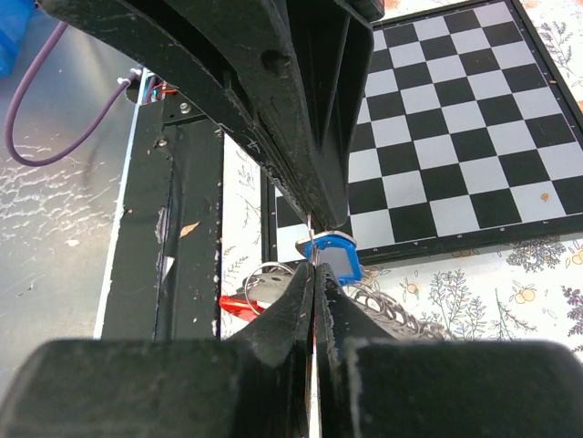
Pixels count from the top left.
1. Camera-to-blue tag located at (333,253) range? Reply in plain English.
Its depth is about 0.169 m.
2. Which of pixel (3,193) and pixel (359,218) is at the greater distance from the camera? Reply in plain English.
I think pixel (3,193).
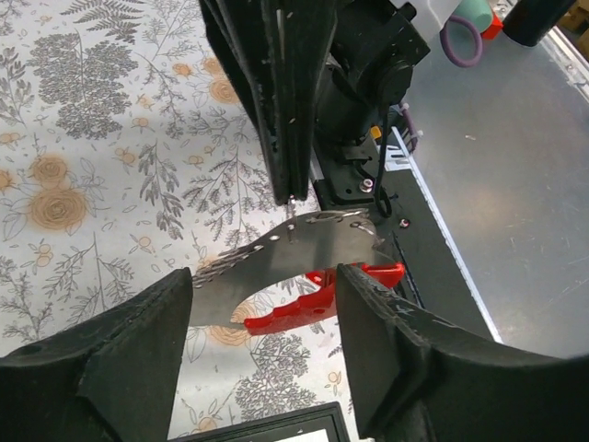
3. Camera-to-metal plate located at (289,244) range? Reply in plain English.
Its depth is about 0.157 m.
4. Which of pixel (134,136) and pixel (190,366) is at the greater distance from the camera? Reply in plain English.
I think pixel (134,136).
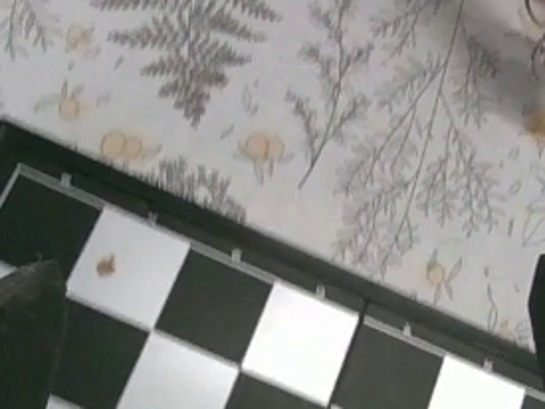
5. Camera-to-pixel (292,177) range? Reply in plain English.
Its depth is about 0.365 m.
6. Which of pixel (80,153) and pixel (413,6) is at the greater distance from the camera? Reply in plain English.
I think pixel (413,6).
